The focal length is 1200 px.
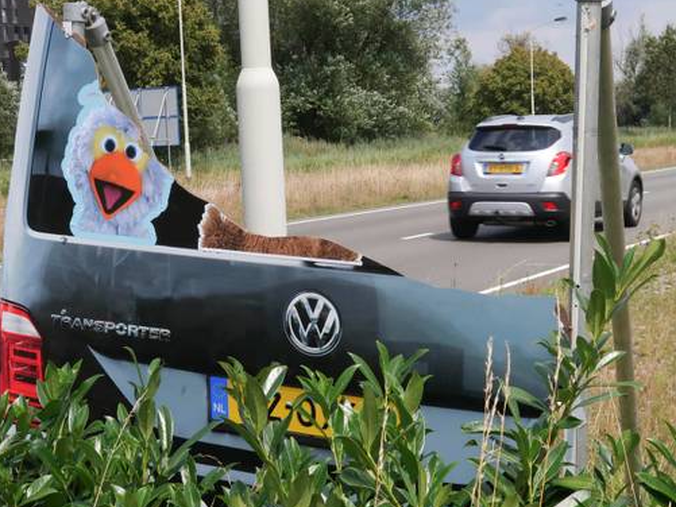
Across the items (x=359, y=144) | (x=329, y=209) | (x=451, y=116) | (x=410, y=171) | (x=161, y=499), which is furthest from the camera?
(x=451, y=116)

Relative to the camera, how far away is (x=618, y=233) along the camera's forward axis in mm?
3135

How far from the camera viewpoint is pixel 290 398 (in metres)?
2.83

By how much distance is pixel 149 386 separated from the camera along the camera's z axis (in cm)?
258

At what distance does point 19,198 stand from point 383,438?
1.53 m

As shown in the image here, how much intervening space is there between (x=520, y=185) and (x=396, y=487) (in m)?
13.9

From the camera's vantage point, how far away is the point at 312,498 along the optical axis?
2075 millimetres

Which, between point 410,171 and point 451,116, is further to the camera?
point 451,116

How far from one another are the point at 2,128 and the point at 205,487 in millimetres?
55794

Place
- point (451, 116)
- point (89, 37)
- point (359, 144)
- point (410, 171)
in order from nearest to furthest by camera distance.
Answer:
point (89, 37)
point (410, 171)
point (359, 144)
point (451, 116)

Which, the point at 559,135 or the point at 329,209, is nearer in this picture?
the point at 559,135

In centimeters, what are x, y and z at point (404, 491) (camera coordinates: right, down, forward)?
(12, 42, 213)

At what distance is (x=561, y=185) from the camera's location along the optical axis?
15.9 metres

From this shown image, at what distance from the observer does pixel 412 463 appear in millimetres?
2118

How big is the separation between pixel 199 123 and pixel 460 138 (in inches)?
503

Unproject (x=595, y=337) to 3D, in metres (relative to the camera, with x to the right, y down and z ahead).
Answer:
(0.48, 0.16, 2.22)

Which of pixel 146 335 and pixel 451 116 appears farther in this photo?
pixel 451 116

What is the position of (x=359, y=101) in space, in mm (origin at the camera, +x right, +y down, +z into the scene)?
(1017, -7166, 56586)

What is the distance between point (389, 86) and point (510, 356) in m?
57.3

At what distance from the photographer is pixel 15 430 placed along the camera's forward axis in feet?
8.71

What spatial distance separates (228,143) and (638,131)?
33.0m

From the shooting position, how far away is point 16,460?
2.57 meters

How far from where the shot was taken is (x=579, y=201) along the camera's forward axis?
281cm
